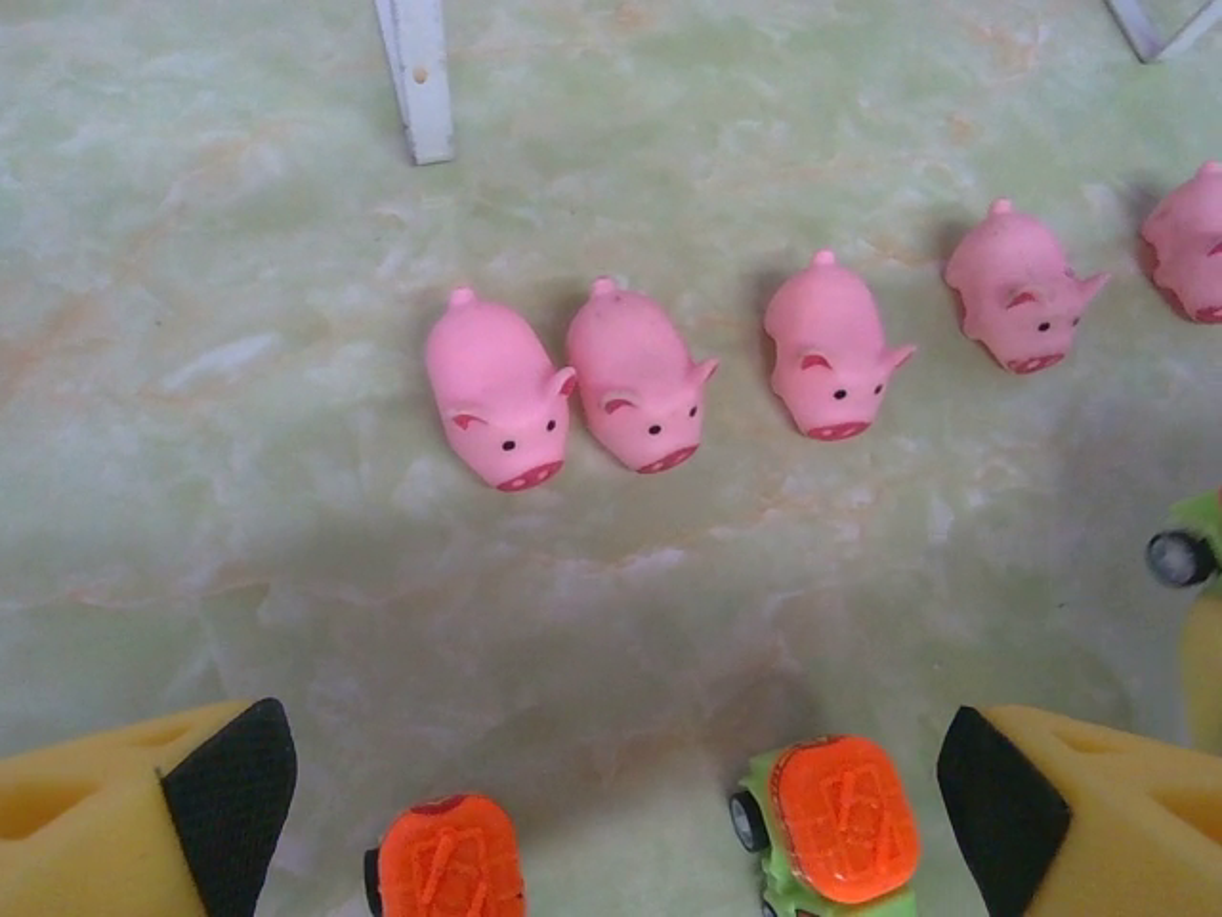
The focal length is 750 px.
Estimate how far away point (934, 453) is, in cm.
21.8
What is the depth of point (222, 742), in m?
0.08
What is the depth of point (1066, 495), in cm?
22.0
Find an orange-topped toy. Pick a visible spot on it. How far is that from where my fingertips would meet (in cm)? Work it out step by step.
Where the fingertips would meet: at (619, 692), depth ≈ 9.5 cm
Orange-topped toy: at (821, 807), depth ≈ 14.6 cm
Ahead = object depth − fingertip depth = 14.6 − 9.5 = 5.1 cm
Right of the fingertips ≈ 4.0 cm
Down from the fingertips ≈ 3.8 cm
Distance = √(ahead² + right² + down²) = √(5.1² + 4.0² + 3.8²) = 7.5 cm
